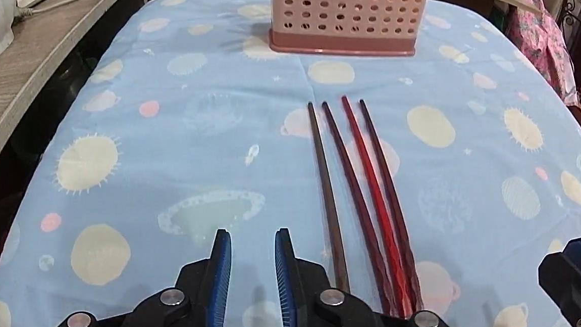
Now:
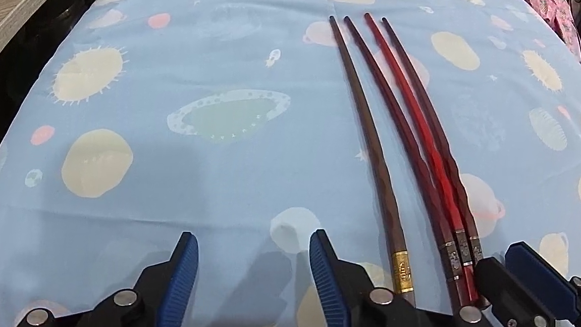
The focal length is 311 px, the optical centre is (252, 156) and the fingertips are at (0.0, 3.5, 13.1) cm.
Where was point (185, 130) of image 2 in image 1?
[173, 229]
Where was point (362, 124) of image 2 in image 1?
[328, 220]
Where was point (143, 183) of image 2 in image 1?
[139, 276]
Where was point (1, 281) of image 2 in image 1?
out of view
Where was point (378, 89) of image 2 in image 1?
[346, 182]
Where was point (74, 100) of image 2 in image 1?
[76, 190]
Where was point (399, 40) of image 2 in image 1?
[373, 124]
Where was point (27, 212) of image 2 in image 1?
[42, 291]
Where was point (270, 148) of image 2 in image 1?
[245, 248]
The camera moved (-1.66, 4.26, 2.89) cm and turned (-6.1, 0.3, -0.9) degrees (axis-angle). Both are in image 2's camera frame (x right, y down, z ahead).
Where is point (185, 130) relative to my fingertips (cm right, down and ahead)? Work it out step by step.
In image 1: (173, 229)
Lens distortion: small
Without the rotation = (173, 229) rotated by (6.1, -0.3, 0.9) degrees = (172, 194)
Parallax in y = 194 - 130 = 64 px
Pixels from centre = 194 - 156 = 38 px
Depth = (focal length * move down - pixels from centre * move ahead) / parallax = (311 * 4.26 - 38 * 2.89) / 64 = (1324.86 - 109.82) / 64 = 1215.04 / 64 = 19.0 cm
Right of the camera = (x - centre x) * depth / focal length = (185 - 252) * 19.0 / 311 = -4.1 cm
Down from the camera = (y - centre y) * depth / focal length = (130 - 156) * 19.0 / 311 = -1.6 cm
Offset = (right, down, depth) - fingertips = (-4.1, -1.6, 19.0) - (0.0, 3.5, 13.1) = (-4.1, -5.1, 5.9) cm
Between the fingers? no
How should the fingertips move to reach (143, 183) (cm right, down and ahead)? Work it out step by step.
In image 1: (139, 276)
Lens distortion: too large to triangulate
Depth: about 16.1 cm
Right of the camera: about -5.9 cm
Down from the camera: about 1.5 cm
Offset = (right, down, depth) - fingertips = (-5.9, 1.5, 16.1) - (0.0, 3.5, 13.1) = (-5.9, -2.0, 3.0) cm
Between the fingers? no
